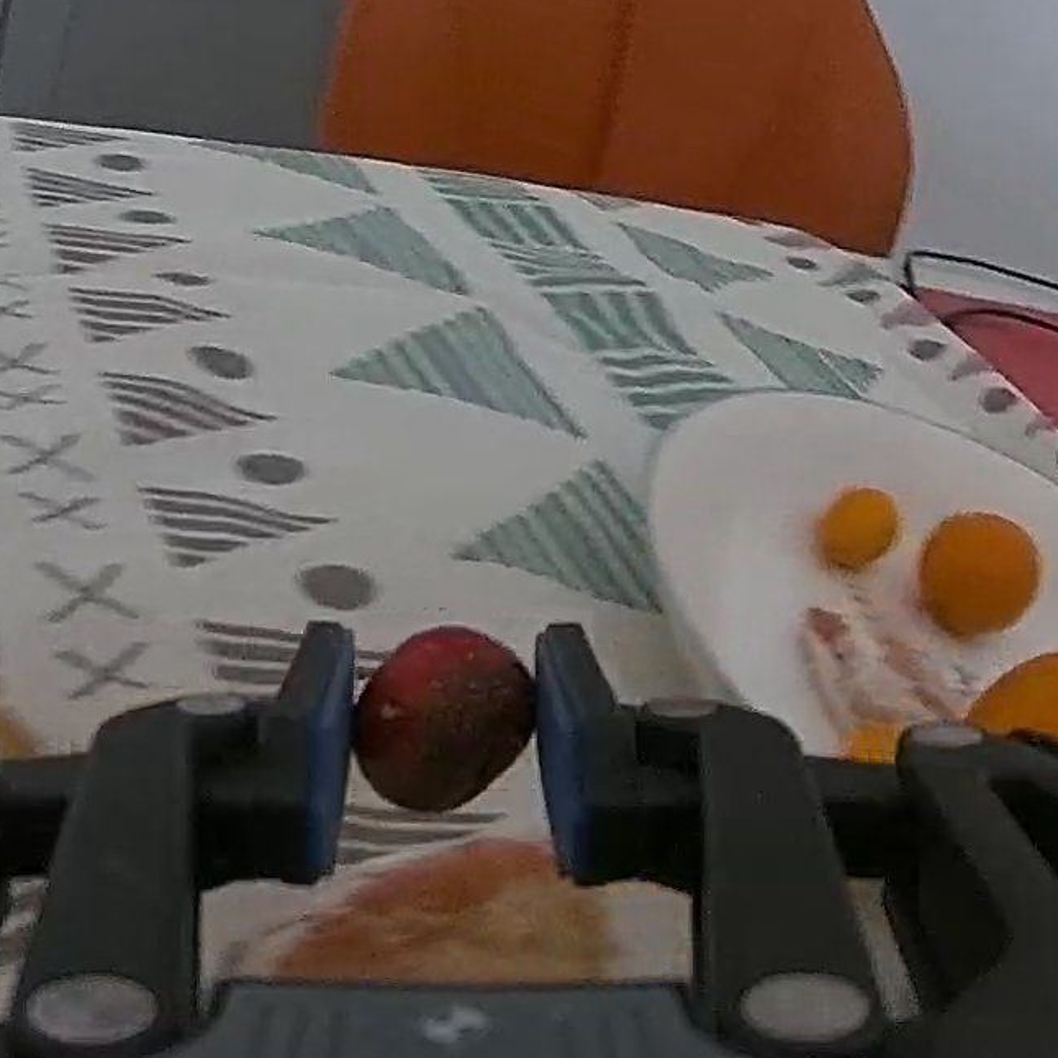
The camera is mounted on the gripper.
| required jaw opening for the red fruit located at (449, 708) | 2.2 cm. |
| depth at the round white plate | 33.9 cm. |
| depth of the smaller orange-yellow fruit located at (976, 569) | 32.6 cm. |
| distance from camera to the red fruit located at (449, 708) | 13.0 cm. |
